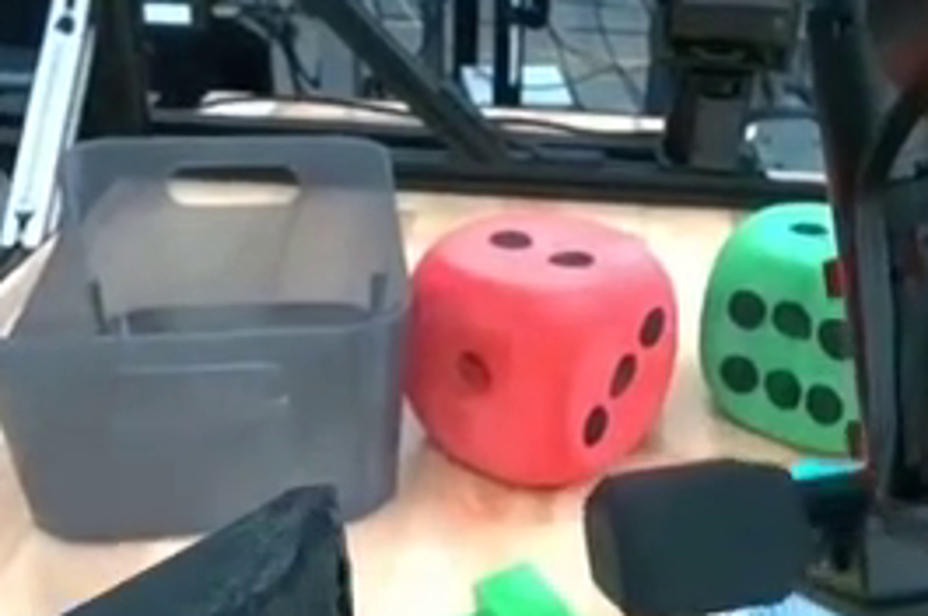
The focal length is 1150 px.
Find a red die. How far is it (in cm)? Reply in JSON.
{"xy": [541, 355], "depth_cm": 39.8}
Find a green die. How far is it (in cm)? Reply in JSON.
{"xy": [775, 323], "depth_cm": 44.5}
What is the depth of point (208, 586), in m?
0.082
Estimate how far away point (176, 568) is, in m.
0.085
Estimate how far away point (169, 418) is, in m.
0.362
